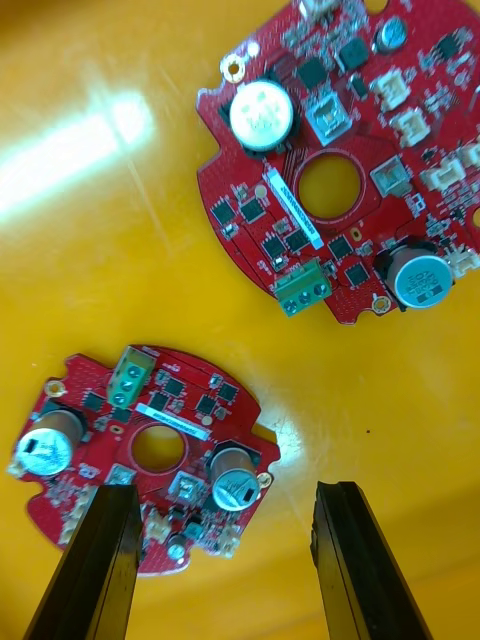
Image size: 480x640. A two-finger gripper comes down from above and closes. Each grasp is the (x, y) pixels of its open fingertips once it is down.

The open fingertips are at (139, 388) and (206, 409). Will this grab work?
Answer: No

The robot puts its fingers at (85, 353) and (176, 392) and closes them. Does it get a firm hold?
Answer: Yes

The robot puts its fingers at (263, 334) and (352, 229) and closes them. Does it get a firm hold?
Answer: Yes

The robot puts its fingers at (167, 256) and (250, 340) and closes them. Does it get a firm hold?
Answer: No

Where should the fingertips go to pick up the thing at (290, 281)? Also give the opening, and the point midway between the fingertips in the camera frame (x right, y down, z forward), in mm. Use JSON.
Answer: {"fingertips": [[275, 243], [326, 321]], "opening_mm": 31, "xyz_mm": [23, -8, 126]}

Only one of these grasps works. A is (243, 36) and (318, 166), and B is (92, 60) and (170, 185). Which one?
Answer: A

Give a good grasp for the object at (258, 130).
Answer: [[203, 153], [328, 81]]

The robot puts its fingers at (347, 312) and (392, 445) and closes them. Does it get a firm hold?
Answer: No

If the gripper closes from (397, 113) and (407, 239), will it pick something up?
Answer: No

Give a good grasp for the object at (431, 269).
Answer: [[382, 223], [429, 314]]

